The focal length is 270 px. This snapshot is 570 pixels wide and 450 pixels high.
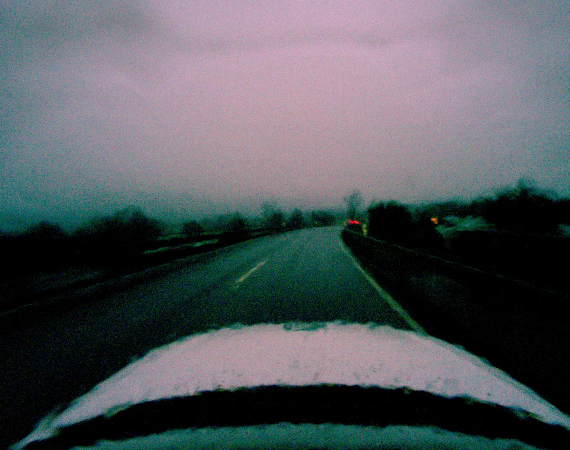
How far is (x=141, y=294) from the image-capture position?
18.6 ft

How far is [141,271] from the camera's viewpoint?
27.3 ft

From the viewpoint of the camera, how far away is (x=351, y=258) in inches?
416

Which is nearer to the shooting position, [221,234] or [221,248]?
[221,248]

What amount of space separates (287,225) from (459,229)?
102 feet

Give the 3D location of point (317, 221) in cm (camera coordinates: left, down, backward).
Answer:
(-758, -89, -6190)

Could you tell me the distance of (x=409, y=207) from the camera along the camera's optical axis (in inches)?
1737

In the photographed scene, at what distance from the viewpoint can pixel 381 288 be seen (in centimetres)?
608

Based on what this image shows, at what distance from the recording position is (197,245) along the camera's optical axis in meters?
16.2

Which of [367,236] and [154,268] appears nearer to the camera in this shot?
[154,268]

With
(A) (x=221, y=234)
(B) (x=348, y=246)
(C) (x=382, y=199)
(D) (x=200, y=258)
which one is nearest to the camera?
(D) (x=200, y=258)

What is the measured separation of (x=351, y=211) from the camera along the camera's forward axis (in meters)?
13.3

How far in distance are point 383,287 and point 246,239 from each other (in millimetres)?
15115

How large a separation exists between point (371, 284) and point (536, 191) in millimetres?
19498

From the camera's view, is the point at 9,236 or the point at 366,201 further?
the point at 366,201

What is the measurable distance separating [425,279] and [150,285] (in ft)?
20.7

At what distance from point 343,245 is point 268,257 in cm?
609

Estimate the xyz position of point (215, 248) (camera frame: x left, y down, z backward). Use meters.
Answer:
(3.59, 1.21, -14.37)

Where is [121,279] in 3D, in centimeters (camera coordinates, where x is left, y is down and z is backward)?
(423, 139, -738)

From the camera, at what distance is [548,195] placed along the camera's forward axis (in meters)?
17.2

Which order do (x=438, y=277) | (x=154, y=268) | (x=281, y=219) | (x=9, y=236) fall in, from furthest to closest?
1. (x=281, y=219)
2. (x=154, y=268)
3. (x=9, y=236)
4. (x=438, y=277)

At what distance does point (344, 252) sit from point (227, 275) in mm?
7564

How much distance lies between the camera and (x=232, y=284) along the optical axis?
21.6 ft
